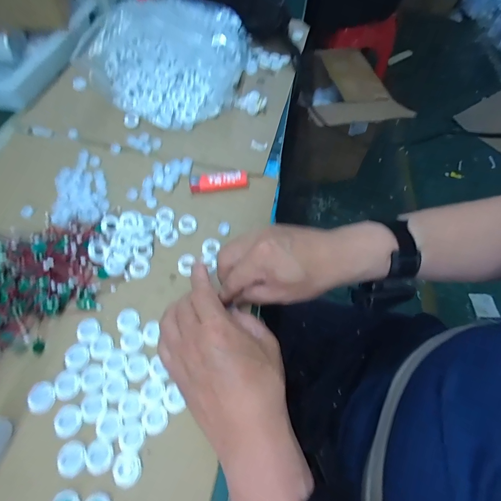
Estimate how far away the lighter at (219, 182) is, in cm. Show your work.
Endpoints: (189, 185), (248, 177)
True size ~ 8.4 cm
Size in the image = sqrt((248 - 189)**2 + (185 - 177)**2) = 60 px
Focal length ~ 310 px
Distance from the camera = focal length * true size / size in the image = 310 * 8.4 / 60 = 43.4 cm
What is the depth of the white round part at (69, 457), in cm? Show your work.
Endpoints: (71, 441), (71, 478)
True size ~ 3.3 cm
Size in the image = 478 - 441 = 37 px
Distance from the camera = focal length * true size / size in the image = 310 * 3.3 / 37 = 27.6 cm
